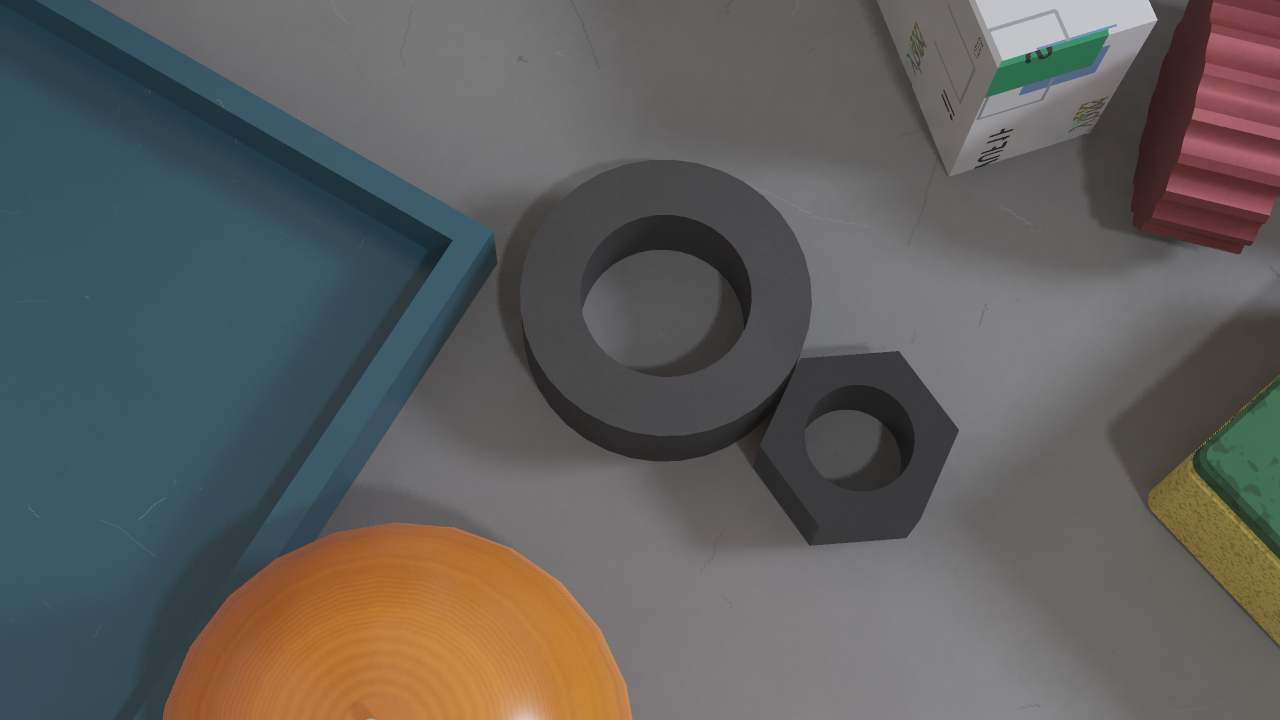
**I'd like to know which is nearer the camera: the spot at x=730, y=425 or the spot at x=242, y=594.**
spot at x=242, y=594

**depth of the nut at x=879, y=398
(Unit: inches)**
15

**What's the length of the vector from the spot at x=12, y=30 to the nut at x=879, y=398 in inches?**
7

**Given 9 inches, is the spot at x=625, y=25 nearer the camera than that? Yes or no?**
No.

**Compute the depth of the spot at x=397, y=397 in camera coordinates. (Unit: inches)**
15

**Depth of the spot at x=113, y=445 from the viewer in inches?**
15

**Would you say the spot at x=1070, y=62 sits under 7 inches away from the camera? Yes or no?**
No.

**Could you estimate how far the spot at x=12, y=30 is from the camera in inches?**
16

